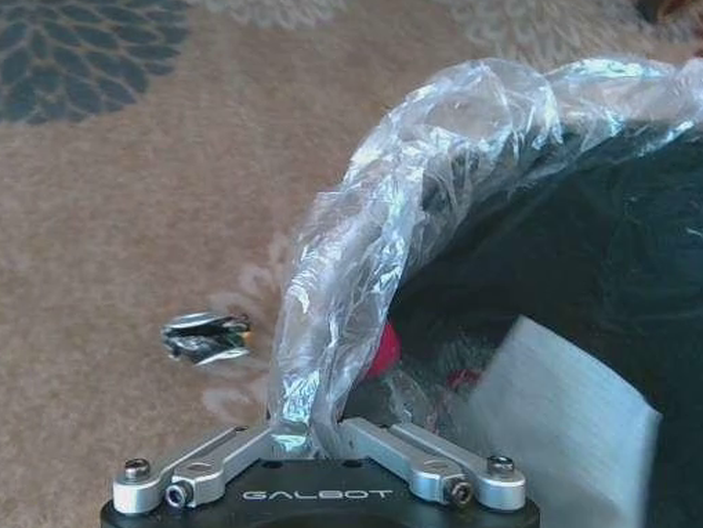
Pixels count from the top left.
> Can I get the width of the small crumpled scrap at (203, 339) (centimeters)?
around 4.5 cm
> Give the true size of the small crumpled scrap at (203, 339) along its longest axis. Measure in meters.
around 0.072 m
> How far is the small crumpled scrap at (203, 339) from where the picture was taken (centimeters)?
around 46.6 cm
